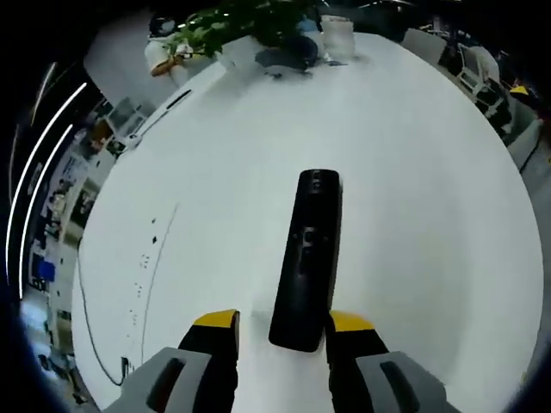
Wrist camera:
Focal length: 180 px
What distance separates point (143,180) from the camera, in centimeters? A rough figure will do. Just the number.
30

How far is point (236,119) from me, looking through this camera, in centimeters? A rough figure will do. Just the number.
29

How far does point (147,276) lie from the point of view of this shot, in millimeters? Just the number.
193

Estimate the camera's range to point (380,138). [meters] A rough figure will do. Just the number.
0.19

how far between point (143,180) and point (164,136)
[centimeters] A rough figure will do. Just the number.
15

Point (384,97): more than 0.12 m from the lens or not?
yes

